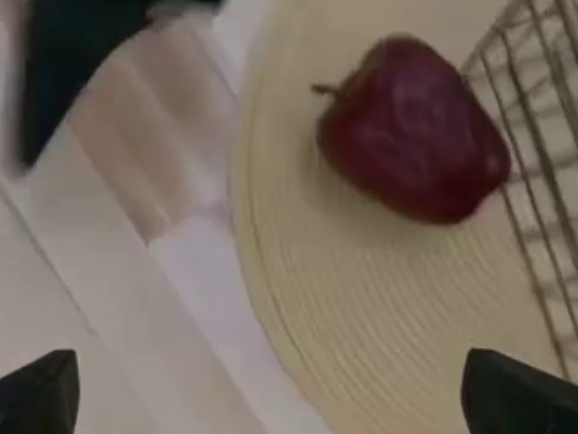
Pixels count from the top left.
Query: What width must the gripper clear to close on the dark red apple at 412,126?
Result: It's about 2.5 inches across.
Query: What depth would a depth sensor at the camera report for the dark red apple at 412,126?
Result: That's 9.8 inches.
